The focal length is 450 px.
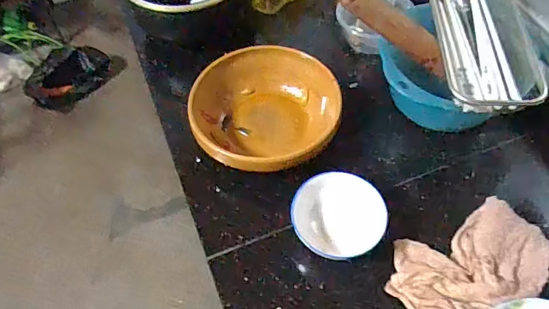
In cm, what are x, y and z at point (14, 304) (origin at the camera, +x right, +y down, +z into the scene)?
(-76.4, 44.0, 133.2)

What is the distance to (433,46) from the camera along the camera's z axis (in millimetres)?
644

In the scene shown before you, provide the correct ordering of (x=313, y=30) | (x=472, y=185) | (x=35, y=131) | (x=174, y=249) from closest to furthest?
(x=472, y=185)
(x=313, y=30)
(x=174, y=249)
(x=35, y=131)

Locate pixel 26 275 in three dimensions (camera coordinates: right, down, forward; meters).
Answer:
(-0.754, 0.368, 1.378)

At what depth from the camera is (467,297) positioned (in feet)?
1.82

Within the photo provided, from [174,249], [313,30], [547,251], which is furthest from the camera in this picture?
[174,249]

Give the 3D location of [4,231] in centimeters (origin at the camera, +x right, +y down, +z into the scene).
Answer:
(-86.4, 24.8, 145.3)

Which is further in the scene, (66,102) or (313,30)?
(66,102)

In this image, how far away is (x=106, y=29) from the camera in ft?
6.36

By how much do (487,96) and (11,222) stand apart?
146.4cm

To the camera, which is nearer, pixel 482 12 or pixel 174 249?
pixel 482 12

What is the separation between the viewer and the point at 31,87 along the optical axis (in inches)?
68.33

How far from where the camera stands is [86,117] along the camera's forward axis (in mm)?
1734

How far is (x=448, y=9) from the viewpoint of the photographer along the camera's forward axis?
69.7 centimetres

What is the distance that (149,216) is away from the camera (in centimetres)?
143.4

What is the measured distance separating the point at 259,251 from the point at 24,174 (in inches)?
51.18

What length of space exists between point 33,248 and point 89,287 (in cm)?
24.0

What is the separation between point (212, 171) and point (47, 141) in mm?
1239

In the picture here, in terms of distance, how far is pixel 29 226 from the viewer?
1462 mm

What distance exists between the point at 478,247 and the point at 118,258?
1.11m

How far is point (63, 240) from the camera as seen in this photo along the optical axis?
56.57 inches

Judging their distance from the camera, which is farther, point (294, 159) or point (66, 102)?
point (66, 102)

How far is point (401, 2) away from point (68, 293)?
121.1 cm
